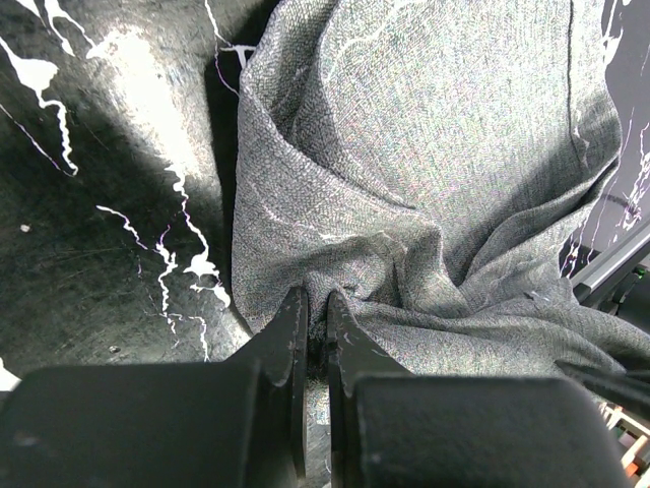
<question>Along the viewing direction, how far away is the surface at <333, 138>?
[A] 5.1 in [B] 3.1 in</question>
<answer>[A]</answer>
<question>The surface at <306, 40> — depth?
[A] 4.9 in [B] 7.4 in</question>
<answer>[A]</answer>
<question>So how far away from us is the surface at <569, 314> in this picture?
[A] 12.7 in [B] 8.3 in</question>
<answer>[B]</answer>
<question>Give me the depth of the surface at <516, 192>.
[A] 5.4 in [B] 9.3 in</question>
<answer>[B]</answer>
